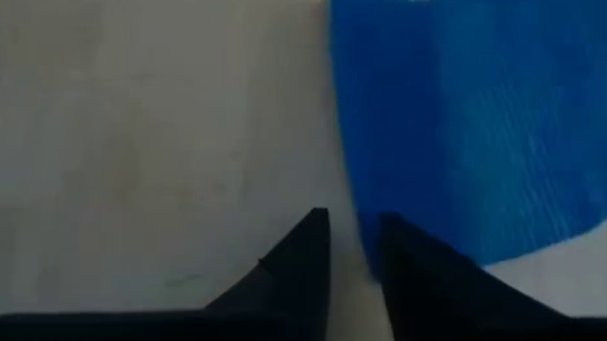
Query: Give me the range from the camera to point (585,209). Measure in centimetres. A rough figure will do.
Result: 13 centimetres
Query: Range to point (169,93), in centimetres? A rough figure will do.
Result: 12 centimetres
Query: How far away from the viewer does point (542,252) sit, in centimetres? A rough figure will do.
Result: 13 centimetres
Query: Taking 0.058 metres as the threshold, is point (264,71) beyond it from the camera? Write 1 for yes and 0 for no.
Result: 1
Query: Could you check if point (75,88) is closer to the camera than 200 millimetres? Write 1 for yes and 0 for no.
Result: 1
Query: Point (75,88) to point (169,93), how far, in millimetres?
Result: 24 millimetres
